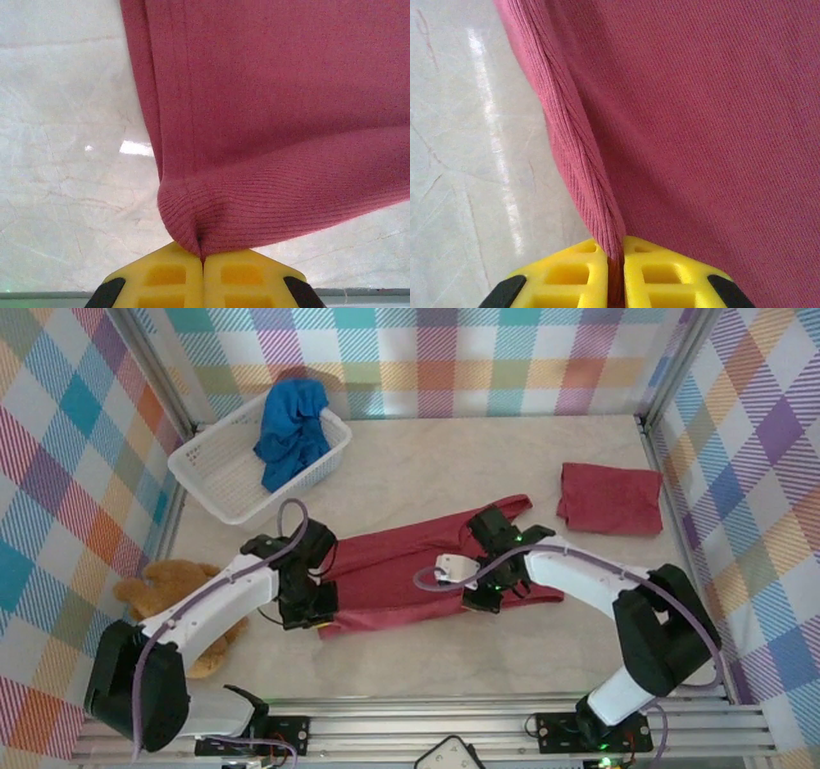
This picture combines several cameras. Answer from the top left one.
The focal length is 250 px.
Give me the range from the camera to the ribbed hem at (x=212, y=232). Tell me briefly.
Roughly 83 mm from the viewpoint.
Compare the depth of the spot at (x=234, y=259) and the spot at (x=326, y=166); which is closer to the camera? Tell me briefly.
It looks like the spot at (x=234, y=259) is nearer.
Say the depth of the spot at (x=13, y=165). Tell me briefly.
That's 135 mm.
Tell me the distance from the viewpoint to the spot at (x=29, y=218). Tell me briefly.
About 152 mm.
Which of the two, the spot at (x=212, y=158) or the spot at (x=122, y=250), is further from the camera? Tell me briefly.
The spot at (x=122, y=250) lies farther out.
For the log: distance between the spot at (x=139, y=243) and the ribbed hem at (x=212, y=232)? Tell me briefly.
Just about 107 mm.
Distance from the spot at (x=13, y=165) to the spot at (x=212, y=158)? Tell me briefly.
That's roughly 108 mm.
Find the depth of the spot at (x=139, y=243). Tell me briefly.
173 mm from the camera.
